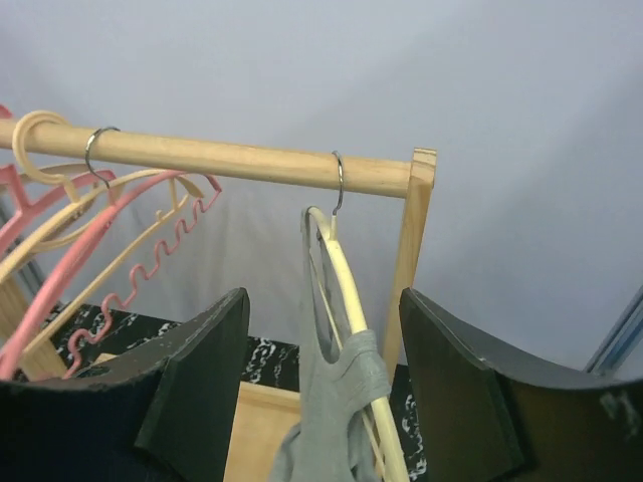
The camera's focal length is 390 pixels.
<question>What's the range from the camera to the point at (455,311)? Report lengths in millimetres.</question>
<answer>It's 717 millimetres away.</answer>
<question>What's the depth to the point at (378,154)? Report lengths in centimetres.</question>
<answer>Approximately 56.6 centimetres.</answer>
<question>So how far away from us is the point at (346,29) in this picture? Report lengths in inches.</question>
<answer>Depth: 19.0 inches.</answer>
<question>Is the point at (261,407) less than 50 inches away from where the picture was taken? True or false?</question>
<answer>True.</answer>
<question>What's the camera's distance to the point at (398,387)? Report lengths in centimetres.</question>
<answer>The camera is 78.9 centimetres from the point at (398,387).</answer>
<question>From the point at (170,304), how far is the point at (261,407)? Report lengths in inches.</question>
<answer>Just about 12.5 inches.</answer>
